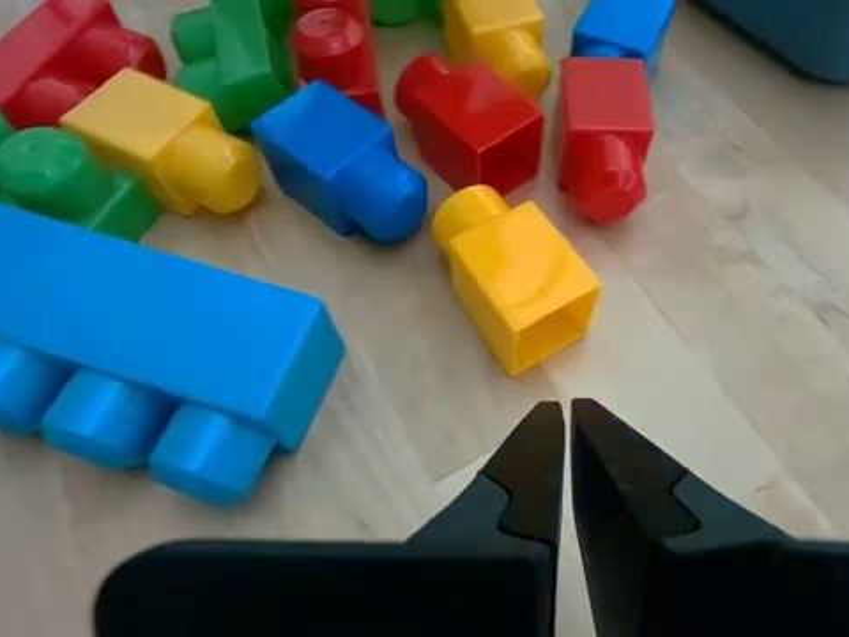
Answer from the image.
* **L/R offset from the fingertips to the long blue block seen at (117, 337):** Left 116 millimeters
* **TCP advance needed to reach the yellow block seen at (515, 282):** 64 millimeters
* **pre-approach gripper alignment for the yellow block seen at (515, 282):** Left 9 millimeters, up 8 millimeters
